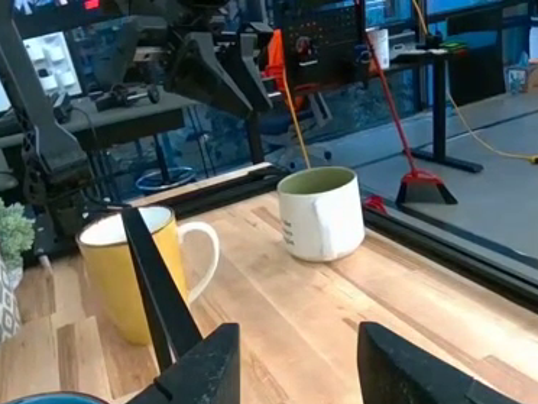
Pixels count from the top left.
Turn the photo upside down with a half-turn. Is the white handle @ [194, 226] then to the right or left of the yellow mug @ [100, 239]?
Left
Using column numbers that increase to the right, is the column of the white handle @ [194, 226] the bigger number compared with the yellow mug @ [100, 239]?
Yes
